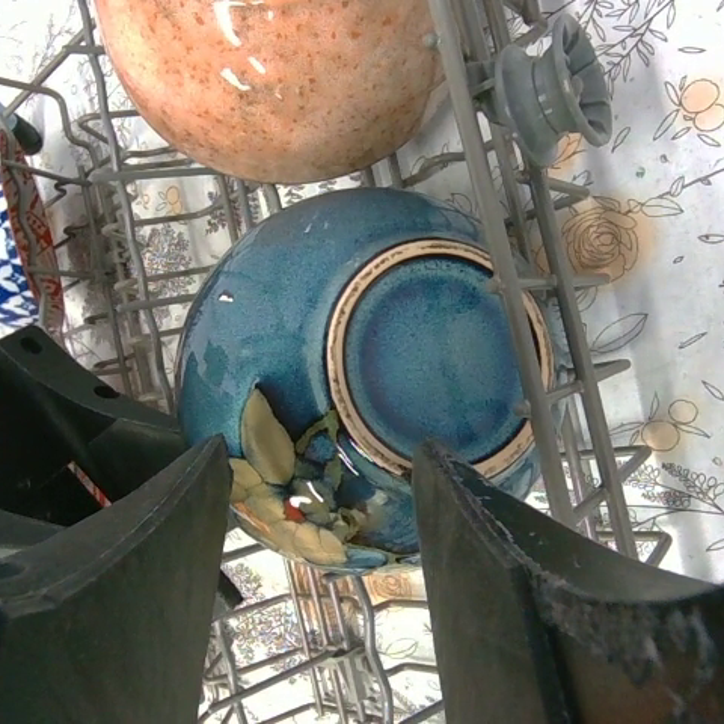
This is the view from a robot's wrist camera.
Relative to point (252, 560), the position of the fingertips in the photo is higher.
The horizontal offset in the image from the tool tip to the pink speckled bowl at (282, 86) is 1.1 centimeters to the left.
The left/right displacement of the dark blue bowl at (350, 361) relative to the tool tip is 0.8 centimeters to the right.
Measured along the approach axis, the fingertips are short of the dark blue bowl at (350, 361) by 2.4 centimeters.
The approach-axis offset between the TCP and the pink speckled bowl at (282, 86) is 9.9 centimeters.
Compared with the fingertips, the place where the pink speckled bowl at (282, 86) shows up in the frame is higher.
